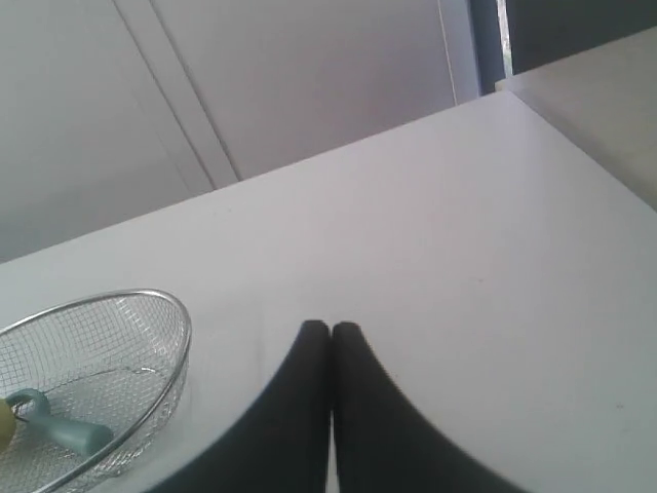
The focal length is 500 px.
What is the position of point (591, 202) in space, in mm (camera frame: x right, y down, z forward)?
(251, -21, 484)

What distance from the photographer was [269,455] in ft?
0.221

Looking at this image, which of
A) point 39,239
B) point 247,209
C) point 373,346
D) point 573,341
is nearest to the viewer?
point 573,341

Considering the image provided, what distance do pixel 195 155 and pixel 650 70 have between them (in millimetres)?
906

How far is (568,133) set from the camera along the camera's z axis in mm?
594

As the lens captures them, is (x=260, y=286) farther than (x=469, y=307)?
Yes

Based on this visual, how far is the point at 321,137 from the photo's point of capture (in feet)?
3.998

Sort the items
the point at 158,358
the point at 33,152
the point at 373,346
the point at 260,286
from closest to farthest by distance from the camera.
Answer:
the point at 373,346 → the point at 158,358 → the point at 260,286 → the point at 33,152

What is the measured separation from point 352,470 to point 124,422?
1.441ft

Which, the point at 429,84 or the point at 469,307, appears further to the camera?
the point at 429,84

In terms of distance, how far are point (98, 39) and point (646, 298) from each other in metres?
1.039

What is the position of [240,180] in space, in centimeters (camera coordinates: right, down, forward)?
(-21.4, -10.9, 124.7)

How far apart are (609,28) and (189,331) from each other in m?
0.828

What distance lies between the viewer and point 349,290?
492mm

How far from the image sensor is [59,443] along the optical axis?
1.467 feet

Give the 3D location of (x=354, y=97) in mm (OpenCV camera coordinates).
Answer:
(63, -295, 1174)

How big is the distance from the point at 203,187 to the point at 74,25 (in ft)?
1.415

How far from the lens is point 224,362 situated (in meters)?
0.468

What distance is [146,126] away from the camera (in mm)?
1140

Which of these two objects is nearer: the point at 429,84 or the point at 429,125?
the point at 429,125

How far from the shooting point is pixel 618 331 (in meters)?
0.372

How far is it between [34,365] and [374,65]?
0.894 meters

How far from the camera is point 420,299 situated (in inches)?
17.89
